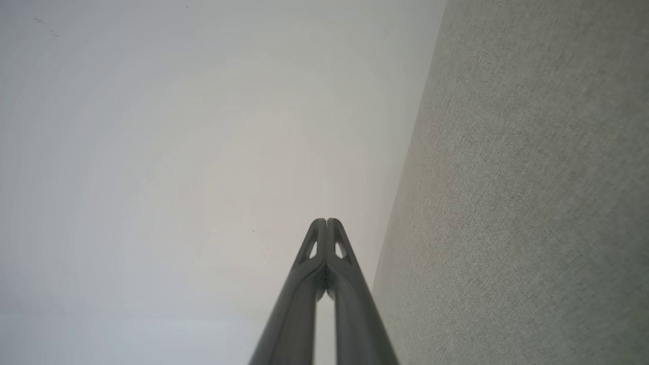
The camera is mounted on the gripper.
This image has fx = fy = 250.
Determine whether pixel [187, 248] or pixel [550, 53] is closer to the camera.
The nearer one is pixel [550, 53].
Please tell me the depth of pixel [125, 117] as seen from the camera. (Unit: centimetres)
About 47.3 centimeters from the camera.
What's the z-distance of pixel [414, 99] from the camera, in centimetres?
52.8 centimeters.
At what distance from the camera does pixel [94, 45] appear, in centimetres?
41.4 centimeters from the camera.
